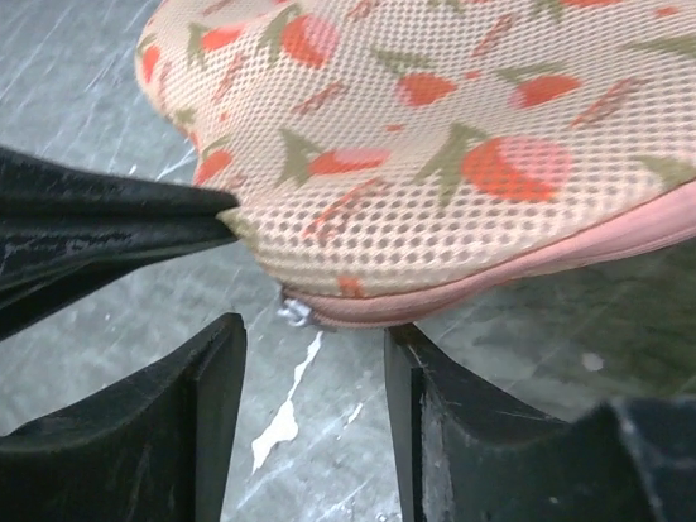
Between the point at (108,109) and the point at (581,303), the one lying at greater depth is the point at (108,109).
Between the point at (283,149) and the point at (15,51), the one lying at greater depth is the point at (15,51).
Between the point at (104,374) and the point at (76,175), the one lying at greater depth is the point at (104,374).
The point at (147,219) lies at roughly 0.121 m from the camera.
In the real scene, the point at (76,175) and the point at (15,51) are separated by 0.493 m, point to point.
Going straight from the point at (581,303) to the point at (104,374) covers 0.279 m.
